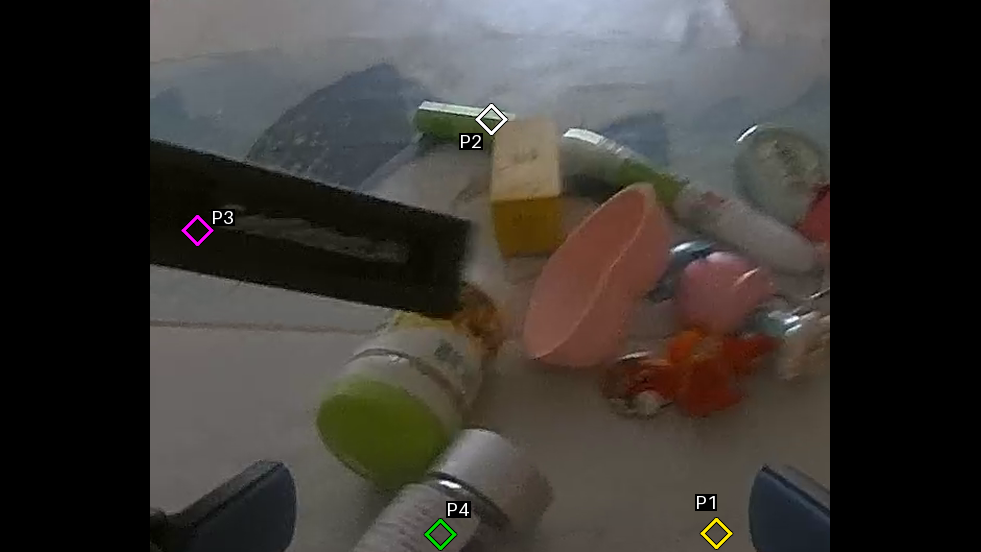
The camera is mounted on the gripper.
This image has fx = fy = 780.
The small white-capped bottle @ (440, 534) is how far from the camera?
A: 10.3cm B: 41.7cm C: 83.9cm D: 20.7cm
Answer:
D: 20.7cm
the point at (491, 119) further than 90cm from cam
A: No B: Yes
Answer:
A: No
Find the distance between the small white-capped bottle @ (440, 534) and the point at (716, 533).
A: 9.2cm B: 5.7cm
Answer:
A: 9.2cm
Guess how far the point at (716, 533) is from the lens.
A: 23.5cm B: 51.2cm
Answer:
A: 23.5cm
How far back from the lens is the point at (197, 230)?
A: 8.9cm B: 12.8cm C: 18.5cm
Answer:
B: 12.8cm
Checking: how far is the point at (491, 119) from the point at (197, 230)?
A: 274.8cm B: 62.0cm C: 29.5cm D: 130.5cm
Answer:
C: 29.5cm
